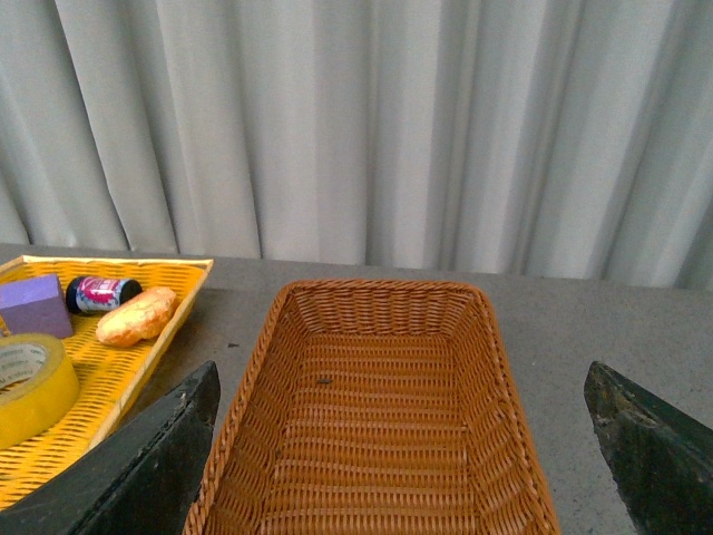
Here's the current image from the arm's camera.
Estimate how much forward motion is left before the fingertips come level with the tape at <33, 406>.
Roughly 21.5 centimeters.
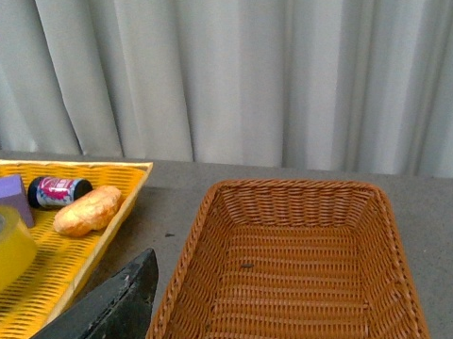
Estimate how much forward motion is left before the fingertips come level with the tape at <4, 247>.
Roughly 23.5 centimeters.
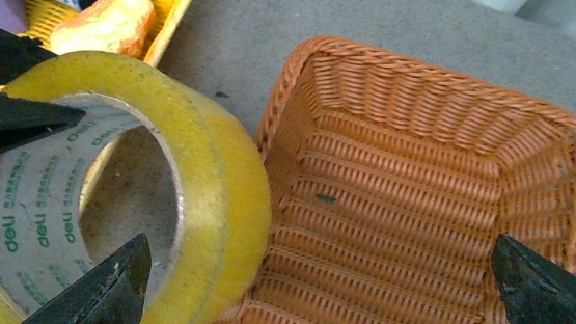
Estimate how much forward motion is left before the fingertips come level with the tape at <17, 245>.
Roughly 4.0 centimeters.
